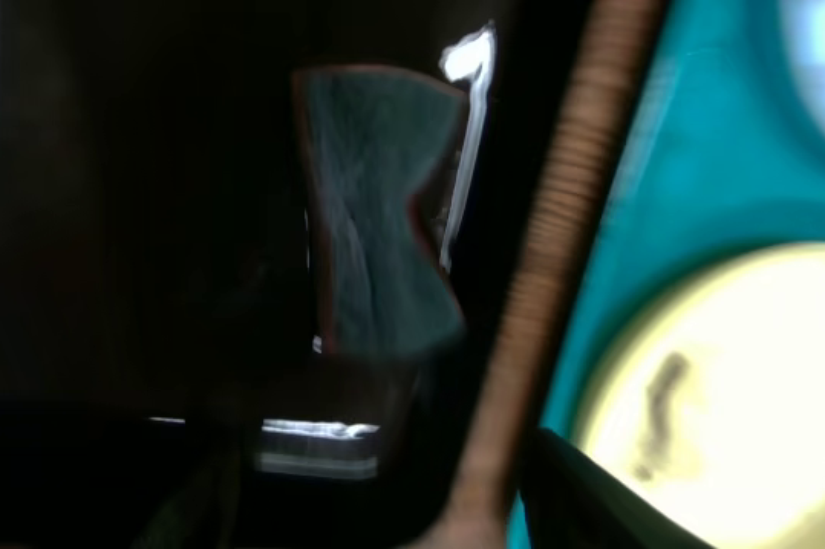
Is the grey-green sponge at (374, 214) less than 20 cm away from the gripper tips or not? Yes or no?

yes

